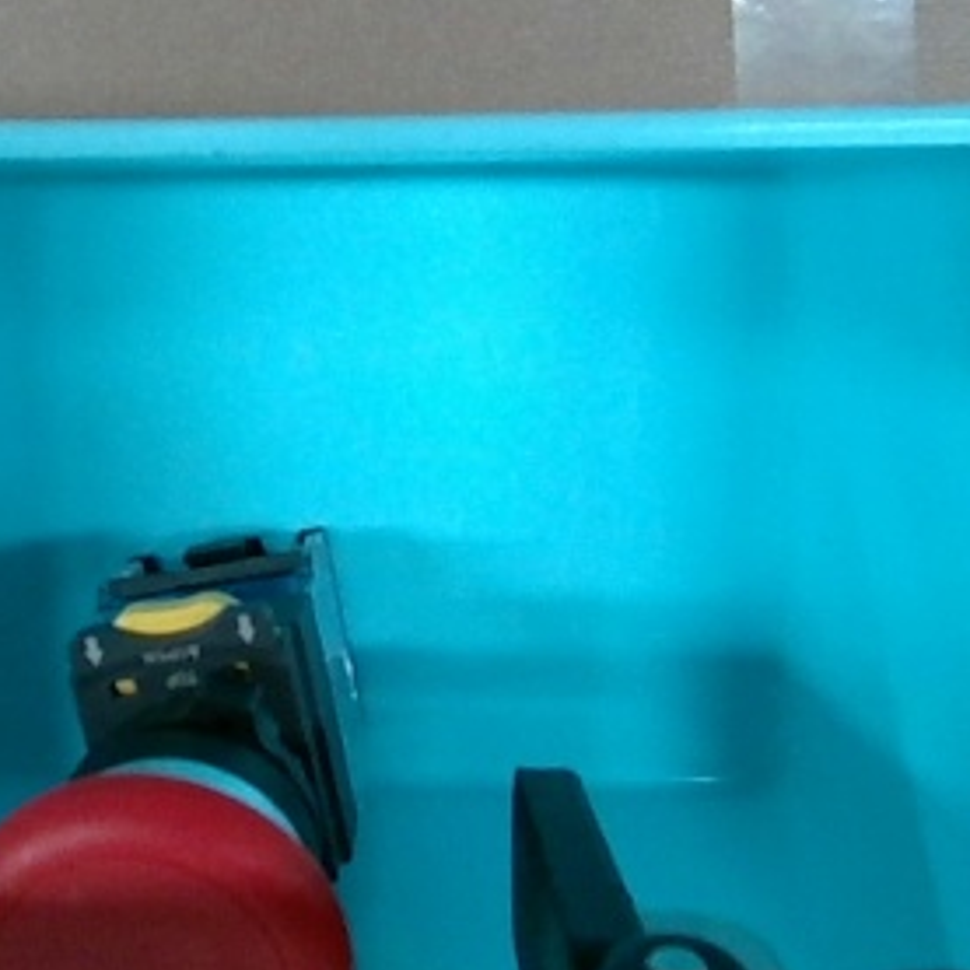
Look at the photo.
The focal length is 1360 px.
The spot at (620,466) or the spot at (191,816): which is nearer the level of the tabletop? the spot at (620,466)
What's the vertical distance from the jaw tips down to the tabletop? 39 mm
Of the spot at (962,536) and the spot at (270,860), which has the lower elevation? the spot at (962,536)
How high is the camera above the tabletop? 189 mm
